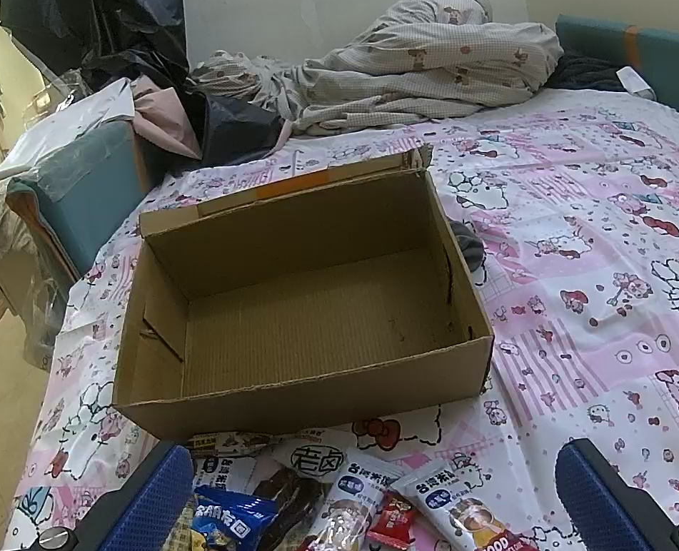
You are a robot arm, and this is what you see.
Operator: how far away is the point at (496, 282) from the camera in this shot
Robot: 44.1 centimetres
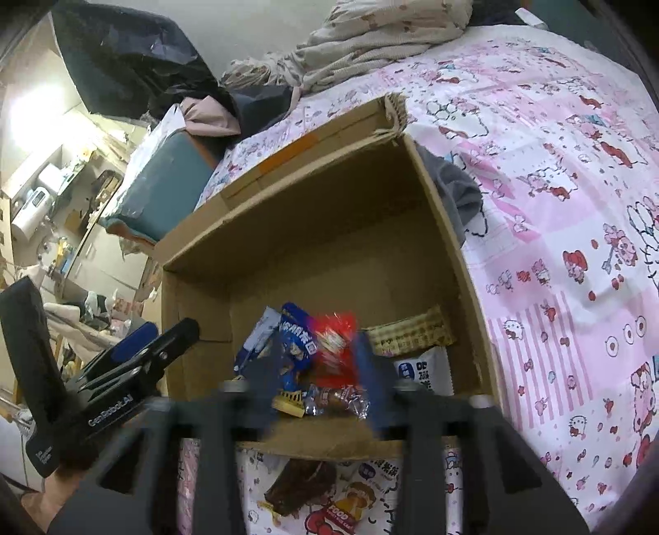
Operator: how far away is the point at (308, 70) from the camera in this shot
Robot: 73.1 centimetres
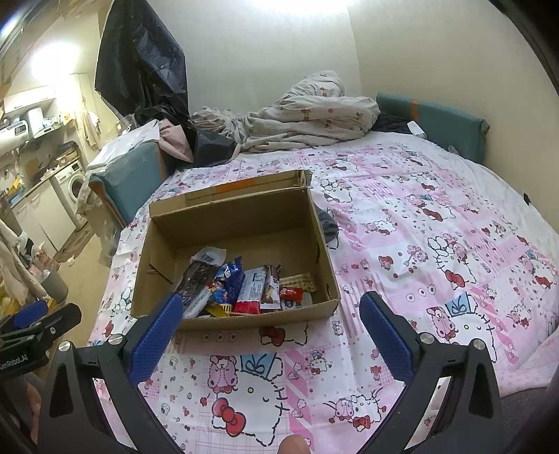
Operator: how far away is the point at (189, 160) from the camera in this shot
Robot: 97.6 centimetres
